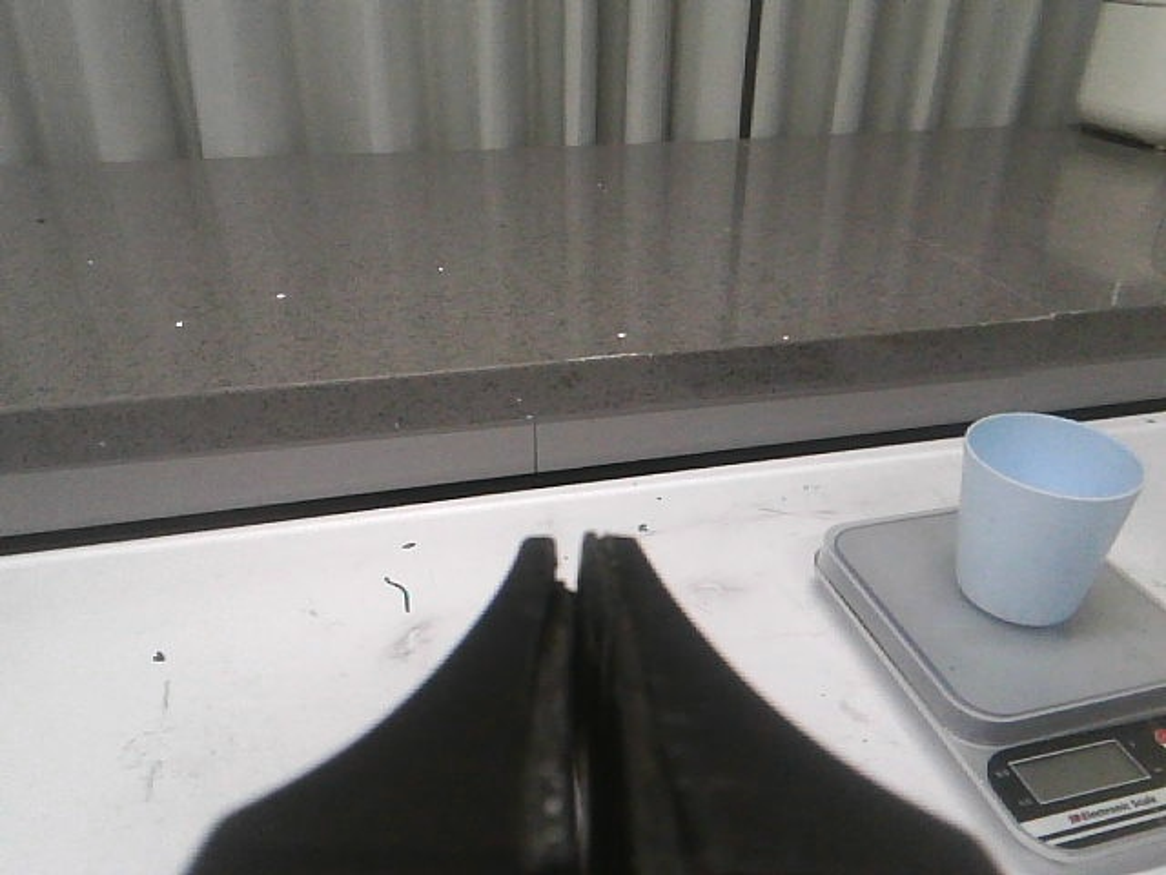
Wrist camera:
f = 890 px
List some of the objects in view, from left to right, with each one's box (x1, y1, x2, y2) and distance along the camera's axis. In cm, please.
gray digital scale: [816, 510, 1166, 864]; 39.4 cm
light blue cup: [956, 412, 1144, 627]; 39.0 cm

